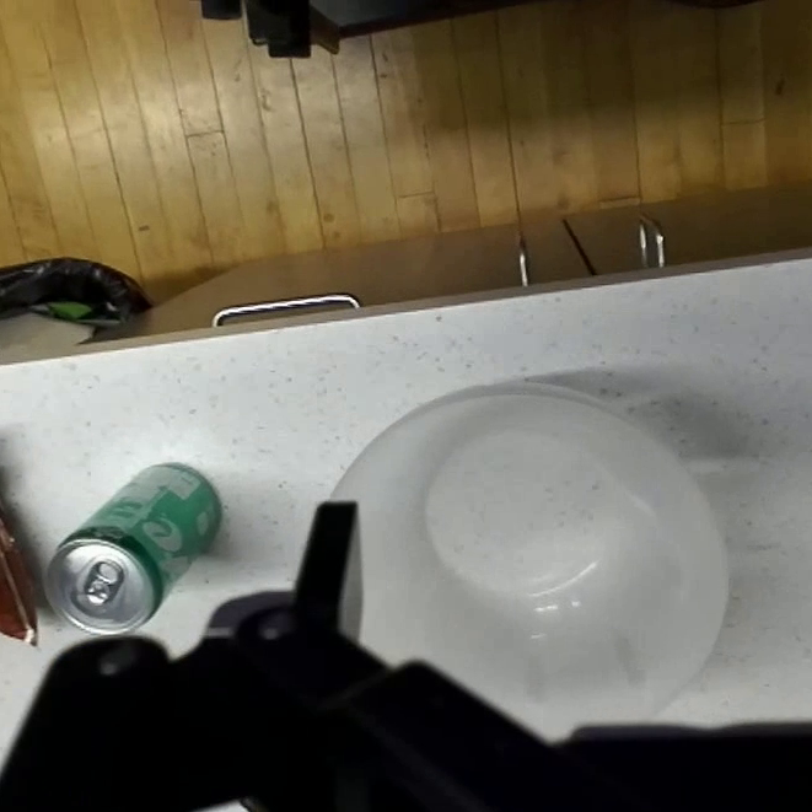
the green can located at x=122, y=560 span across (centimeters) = 5.3
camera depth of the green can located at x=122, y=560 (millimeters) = 431
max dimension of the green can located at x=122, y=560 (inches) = 4.3
